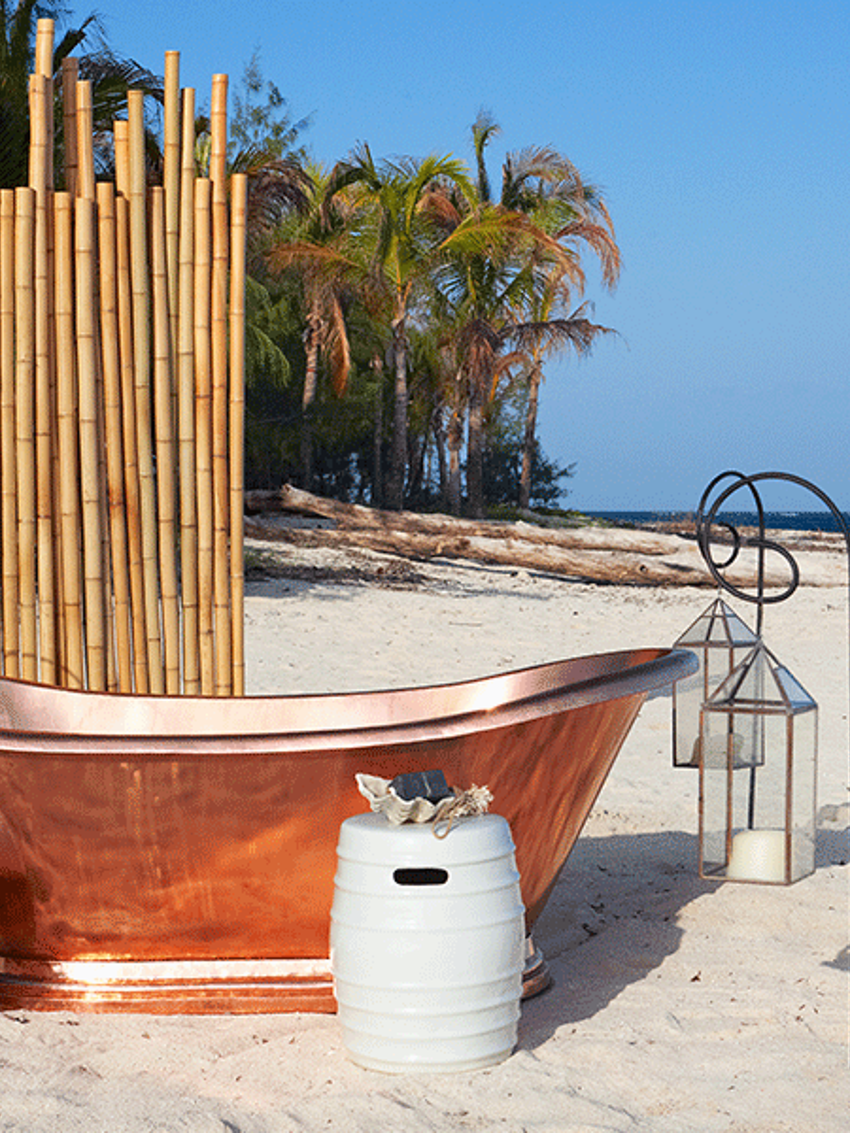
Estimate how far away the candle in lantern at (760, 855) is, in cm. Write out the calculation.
Endpoints: (729, 855), (785, 855)
Physical span ~ 12.8 cm
Span in pixels = 785 - 729 = 56 px
Focal length ~ 1410 px
Distance from the camera = focal length * physical span / span in pixels = 1410 * 12.8 / 56 = 322.3 cm
